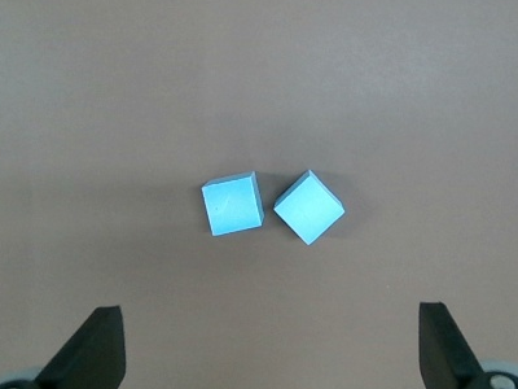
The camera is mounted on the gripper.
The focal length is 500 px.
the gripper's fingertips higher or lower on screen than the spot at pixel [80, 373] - Higher.
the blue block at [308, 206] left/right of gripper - Right.
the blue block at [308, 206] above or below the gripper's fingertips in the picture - Above.
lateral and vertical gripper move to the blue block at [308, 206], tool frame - Right 0.019 m / down 0.081 m.
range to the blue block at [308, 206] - 0.599 m.
